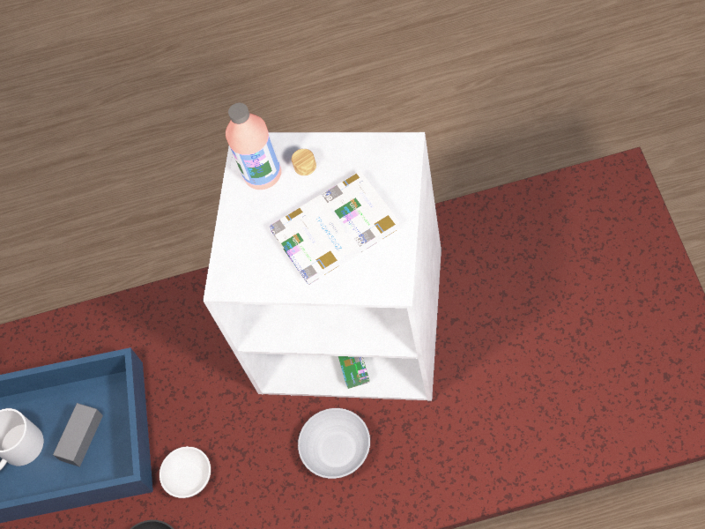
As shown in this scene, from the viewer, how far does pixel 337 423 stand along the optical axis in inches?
80.32

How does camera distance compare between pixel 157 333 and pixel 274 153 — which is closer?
pixel 274 153

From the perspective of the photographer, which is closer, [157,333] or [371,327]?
[371,327]

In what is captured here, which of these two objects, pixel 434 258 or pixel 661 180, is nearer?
pixel 434 258

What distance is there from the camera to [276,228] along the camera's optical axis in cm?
175.9

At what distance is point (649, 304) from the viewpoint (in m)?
2.077

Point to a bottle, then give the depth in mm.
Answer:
[252, 148], 1715 mm

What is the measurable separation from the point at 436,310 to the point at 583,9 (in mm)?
1775

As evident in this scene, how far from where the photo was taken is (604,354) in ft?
6.706

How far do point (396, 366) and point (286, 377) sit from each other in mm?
207

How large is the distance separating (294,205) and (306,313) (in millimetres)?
224

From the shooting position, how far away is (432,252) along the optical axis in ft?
6.561

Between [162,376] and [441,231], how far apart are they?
0.611 m

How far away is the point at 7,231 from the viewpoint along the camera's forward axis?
135.70 inches

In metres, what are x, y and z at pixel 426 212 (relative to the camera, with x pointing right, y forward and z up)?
(0.123, 1.875, 0.086)

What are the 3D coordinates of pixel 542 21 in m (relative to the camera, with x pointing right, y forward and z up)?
(0.600, 3.535, 0.767)

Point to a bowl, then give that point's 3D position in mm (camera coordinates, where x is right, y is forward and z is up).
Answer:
[334,443], at (-33, 2033, -324)

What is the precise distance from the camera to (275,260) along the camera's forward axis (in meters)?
1.756

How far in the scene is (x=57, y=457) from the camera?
6.770 feet
